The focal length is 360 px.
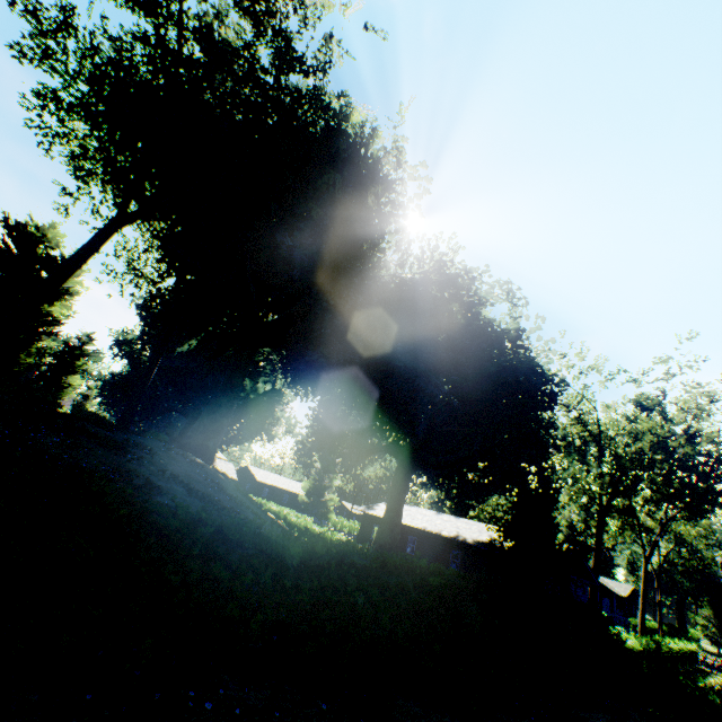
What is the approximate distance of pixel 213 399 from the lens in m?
26.6

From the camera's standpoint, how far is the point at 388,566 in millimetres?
7836

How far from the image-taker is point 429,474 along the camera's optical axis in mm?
34750

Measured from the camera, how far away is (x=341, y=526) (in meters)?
76.8

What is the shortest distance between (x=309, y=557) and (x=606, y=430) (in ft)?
136

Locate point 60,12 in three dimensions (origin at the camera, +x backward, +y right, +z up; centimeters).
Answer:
(-1245, -1036, 1200)

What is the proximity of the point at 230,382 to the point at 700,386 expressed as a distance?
37.4 meters

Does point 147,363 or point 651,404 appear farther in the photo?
point 147,363

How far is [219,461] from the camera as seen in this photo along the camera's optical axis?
62969 mm

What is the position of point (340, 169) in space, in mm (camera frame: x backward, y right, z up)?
(-22062, -1275, 11686)

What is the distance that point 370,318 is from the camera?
77.4 ft

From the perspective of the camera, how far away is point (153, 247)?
32.9 m

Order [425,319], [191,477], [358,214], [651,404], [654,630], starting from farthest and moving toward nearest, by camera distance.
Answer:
[654,630] > [651,404] > [425,319] > [358,214] > [191,477]

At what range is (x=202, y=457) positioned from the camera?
23969mm

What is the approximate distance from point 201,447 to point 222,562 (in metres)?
21.2

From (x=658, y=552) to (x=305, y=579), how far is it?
57.0m

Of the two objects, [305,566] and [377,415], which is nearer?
[305,566]

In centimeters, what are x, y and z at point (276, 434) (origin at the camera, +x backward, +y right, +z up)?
(-6075, -1414, -1243)

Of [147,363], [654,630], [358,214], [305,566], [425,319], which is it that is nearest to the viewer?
[305,566]

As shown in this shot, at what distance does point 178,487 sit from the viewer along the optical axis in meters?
12.4

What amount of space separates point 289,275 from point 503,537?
22.3 metres

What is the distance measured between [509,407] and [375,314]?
13.3 m

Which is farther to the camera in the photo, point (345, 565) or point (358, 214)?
point (358, 214)
